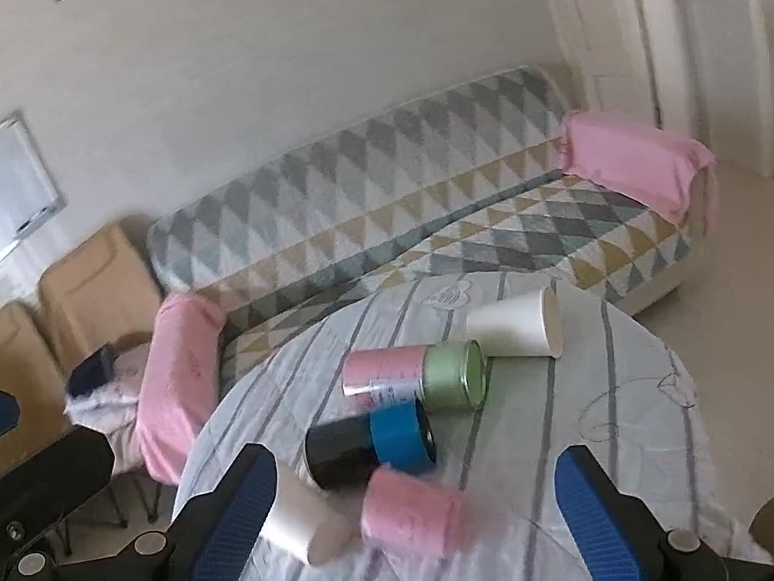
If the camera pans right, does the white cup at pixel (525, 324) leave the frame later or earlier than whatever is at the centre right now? later
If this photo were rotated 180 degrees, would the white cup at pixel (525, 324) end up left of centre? yes
